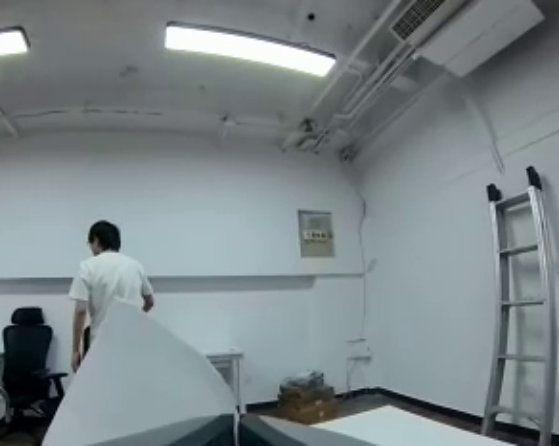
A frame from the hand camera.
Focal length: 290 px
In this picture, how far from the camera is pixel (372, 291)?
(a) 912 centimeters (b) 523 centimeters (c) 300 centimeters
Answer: c
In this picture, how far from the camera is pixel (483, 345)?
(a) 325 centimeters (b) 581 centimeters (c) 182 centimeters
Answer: c
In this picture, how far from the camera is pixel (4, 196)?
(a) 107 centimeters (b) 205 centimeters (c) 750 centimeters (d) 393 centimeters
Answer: b
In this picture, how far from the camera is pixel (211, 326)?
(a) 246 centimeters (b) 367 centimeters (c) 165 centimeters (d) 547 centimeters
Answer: a
